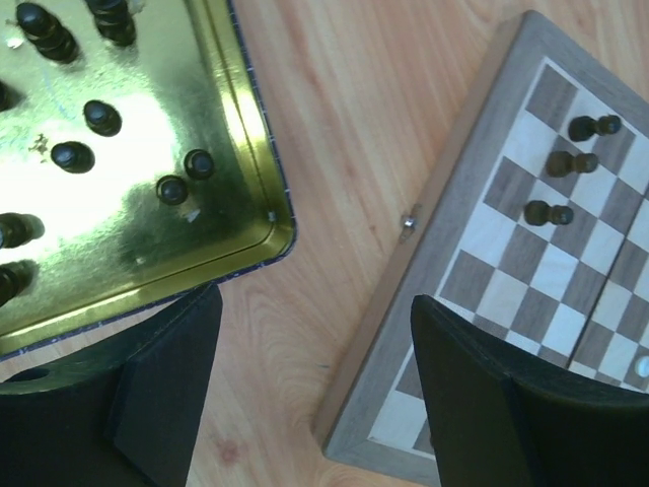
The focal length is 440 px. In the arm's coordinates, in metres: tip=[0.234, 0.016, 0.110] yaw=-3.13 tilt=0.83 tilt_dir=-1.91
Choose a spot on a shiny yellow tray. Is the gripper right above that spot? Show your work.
Shiny yellow tray: pixel (127, 249)
Going straight down, the gripper lands at: (263, 268)
Error right in the image ≈ -0.065 m
Error up in the image ≈ 0.008 m
Image right, in the arm's axes = (cos(yaw), sin(yaw)) = (cos(-3.13), sin(-3.13)) = (-1.000, -0.012)
Image up, in the arm's axes = (-sin(yaw), cos(yaw)) = (0.012, -1.000)
Move = error right · image right + error up · image up = -0.065 · (-1.000, -0.012) + 0.008 · (0.012, -1.000) = (0.065, -0.007) m
New position = tip + move = (0.234, 0.016) + (0.065, -0.007) = (0.299, 0.009) m
Distance to move = √(0.065² + (-0.007)²) = 0.065 m
Lined up (within 0.02 m)? 0.065 ≥ 0.02, so no
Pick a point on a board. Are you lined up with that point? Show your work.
Board: pixel (527, 278)
Going straight down, the gripper lands at: (263, 268)
Error right in the image ≈ 0.172 m
Error up in the image ≈ -0.013 m
Image right, in the arm's axes = (cos(yaw), sin(yaw)) = (cos(-3.13), sin(-3.13)) = (-1.000, -0.012)
Image up, in the arm's axes = (-sin(yaw), cos(yaw)) = (0.012, -1.000)
Move = error right · image right + error up · image up = 0.172 · (-1.000, -0.012) + (-0.013) · (0.012, -1.000) = (-0.172, 0.011) m
New position = tip + move = (0.234, 0.016) + (-0.172, 0.011) = (0.062, 0.027) m
Distance to move = √((-0.172)² + 0.011²) = 0.172 m
Lined up (within 0.02 m)? 0.172 ≥ 0.02, so no
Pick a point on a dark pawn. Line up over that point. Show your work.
Dark pawn: pixel (543, 213)
Going straight down, the gripper lands at: (263, 268)
Error right in the image ≈ 0.168 m
Error up in the image ≈ 0.029 m
Image right, in the arm's axes = (cos(yaw), sin(yaw)) = (cos(-3.13), sin(-3.13)) = (-1.000, -0.012)
Image up, in the arm's axes = (-sin(yaw), cos(yaw)) = (0.012, -1.000)
Move = error right · image right + error up · image up = 0.168 · (-1.000, -0.012) + 0.029 · (0.012, -1.000) = (-0.168, -0.031) m
New position = tip + move = (0.234, 0.016) + (-0.168, -0.031) = (0.066, -0.015) m
Distance to move = √((-0.168)² + (-0.031)²) = 0.171 m
Lined up before the move (within 0.02 m)? 0.171 ≥ 0.02, so no
